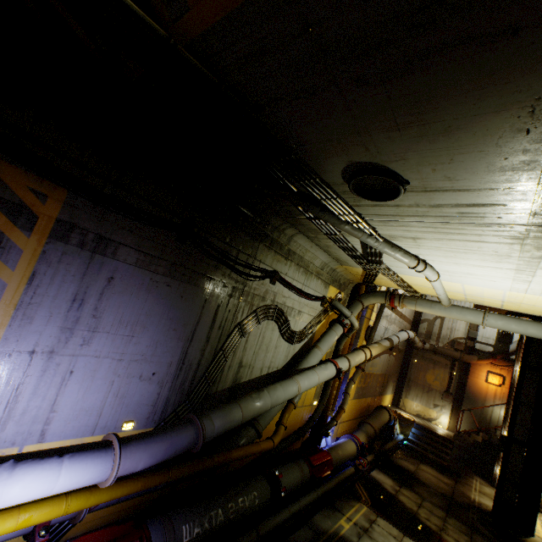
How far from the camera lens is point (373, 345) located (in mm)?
11461

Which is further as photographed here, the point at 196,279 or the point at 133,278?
the point at 196,279

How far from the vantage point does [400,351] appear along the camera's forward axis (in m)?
19.2

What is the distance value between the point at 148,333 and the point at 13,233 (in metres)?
2.50

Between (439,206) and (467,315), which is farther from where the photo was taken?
(467,315)

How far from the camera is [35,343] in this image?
3.83 metres

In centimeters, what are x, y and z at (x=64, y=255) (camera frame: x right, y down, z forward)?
(-299, -23, 392)

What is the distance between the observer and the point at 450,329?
1886cm

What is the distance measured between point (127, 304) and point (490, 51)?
5.35 meters

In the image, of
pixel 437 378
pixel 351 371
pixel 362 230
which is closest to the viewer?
pixel 362 230

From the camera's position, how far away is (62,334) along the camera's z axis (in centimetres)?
405

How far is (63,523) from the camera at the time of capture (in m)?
4.43

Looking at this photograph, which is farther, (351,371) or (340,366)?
(351,371)

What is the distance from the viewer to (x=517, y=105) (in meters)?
2.24

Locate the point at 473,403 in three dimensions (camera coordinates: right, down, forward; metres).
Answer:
(12.72, 8.31, 17.00)

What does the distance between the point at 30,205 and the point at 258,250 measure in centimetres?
439

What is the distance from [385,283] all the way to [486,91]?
8.39 meters

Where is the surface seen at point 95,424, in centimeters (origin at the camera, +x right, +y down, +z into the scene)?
(-298, 261, 460)

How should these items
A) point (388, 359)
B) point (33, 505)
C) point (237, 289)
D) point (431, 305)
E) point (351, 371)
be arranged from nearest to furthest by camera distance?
point (33, 505)
point (237, 289)
point (431, 305)
point (351, 371)
point (388, 359)

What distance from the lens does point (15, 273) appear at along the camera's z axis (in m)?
3.56

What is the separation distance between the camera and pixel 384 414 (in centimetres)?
1416

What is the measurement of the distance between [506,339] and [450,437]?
6971 millimetres

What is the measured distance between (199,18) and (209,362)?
5.88 meters
